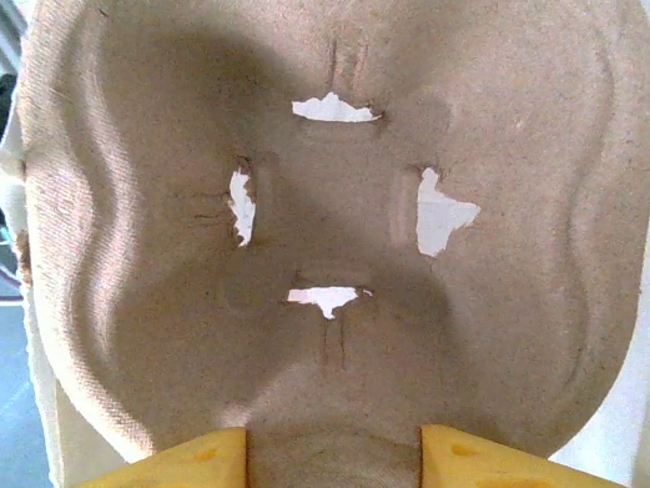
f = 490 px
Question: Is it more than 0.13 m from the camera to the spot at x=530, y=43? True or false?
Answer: false

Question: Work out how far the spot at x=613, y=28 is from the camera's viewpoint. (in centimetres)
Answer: about 7 cm

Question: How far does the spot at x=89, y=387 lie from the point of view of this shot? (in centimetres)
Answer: about 8 cm

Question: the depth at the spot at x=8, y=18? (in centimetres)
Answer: about 43 cm

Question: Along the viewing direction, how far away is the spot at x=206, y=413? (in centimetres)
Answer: about 9 cm

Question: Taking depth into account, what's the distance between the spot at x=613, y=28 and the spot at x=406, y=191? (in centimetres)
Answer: about 5 cm

